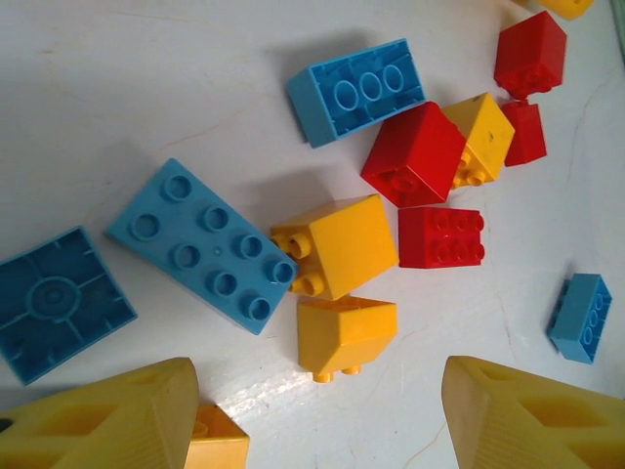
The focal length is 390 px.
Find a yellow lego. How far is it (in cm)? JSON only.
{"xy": [347, 333], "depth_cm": 14.9}
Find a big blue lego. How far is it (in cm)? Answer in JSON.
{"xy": [200, 244], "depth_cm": 13.0}
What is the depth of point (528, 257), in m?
0.286
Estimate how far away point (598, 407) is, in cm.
6.5
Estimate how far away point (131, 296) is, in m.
0.136
